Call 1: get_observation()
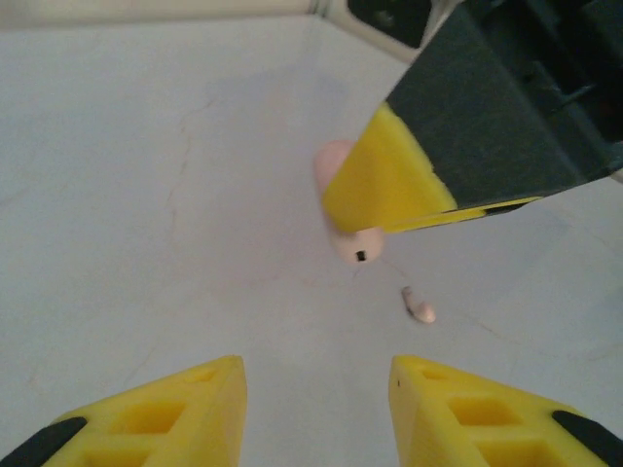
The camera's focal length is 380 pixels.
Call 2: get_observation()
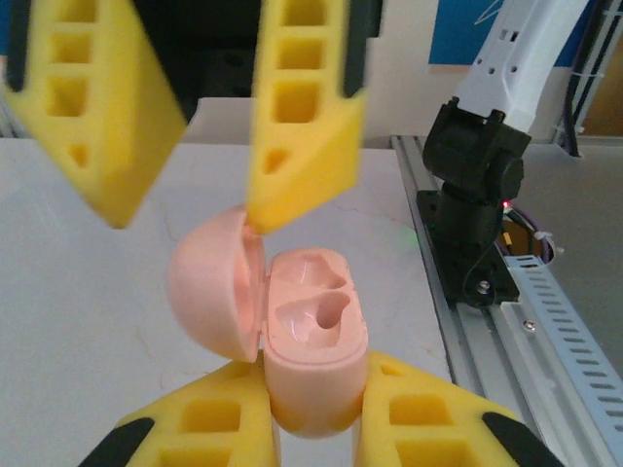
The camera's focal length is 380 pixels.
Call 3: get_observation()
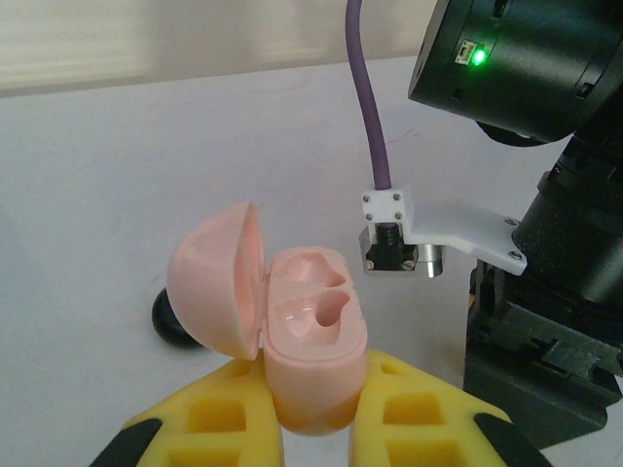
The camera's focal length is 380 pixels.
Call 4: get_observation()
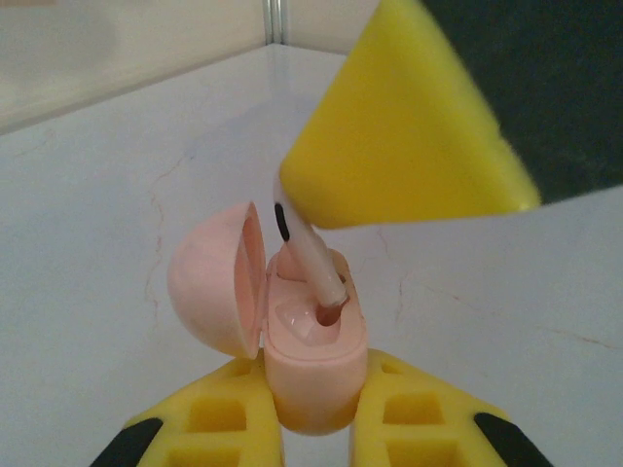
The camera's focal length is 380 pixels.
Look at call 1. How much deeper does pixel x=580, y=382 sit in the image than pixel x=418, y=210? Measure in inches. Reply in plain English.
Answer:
6.9 inches.
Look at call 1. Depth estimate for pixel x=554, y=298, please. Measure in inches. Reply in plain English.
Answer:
13.3 inches, roughly.
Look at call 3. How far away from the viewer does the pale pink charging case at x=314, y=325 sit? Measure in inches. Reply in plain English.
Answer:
The camera is 3.2 inches from the pale pink charging case at x=314, y=325.
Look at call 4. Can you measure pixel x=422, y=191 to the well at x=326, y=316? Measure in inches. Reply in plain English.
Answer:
1.4 inches
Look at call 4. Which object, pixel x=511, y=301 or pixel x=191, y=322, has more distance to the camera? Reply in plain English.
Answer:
That would be pixel x=511, y=301.
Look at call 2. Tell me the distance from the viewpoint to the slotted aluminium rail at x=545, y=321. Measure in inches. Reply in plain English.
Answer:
Approximately 13.7 inches.
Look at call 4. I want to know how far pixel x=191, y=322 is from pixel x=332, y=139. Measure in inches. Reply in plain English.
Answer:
About 1.6 inches, straight-line.
